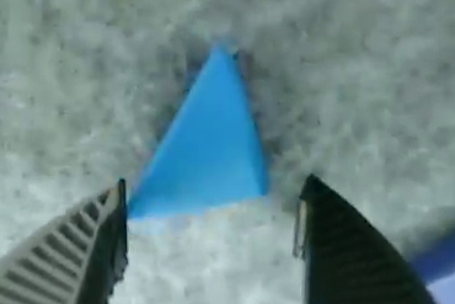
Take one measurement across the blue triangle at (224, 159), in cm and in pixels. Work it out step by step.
Physical size ≈ 2.3 cm
Edge pixels: (170, 129), (267, 183)
Apparent size = sqrt((267 - 170)^2 + (183 - 129)^2) = 111 px
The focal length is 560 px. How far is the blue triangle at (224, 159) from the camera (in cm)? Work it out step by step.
Distance from the camera = focal length * physical size / apparent size = 560 * 2.3 / 111 = 11.6 cm
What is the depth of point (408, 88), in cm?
11.1
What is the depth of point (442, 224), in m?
0.120
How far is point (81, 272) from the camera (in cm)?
8.9
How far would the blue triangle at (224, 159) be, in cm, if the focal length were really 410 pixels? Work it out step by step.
Distance from the camera = focal length * physical size / apparent size = 410 * 2.3 / 111 = 8.5 cm
